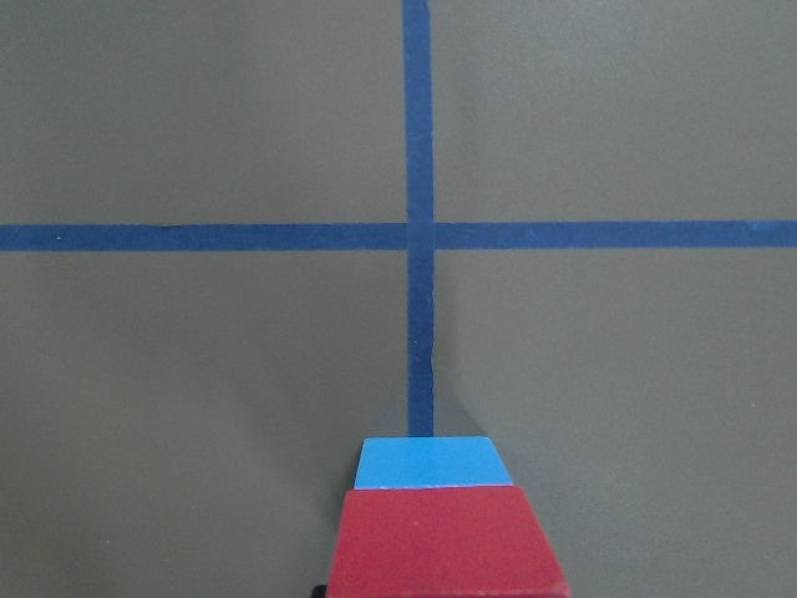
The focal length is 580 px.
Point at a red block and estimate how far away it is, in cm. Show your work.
Pixel: (463, 542)
Edge pixels: (338, 541), (547, 541)
Apparent size = 547 − 338 = 209 px
Physical size ≈ 5.1 cm
Distance = focal length × physical size ÷ apparent size = 580 × 5.1 ÷ 209 = 14.2 cm
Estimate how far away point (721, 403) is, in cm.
22.2
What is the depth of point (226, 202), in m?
0.219
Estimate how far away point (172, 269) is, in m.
0.221
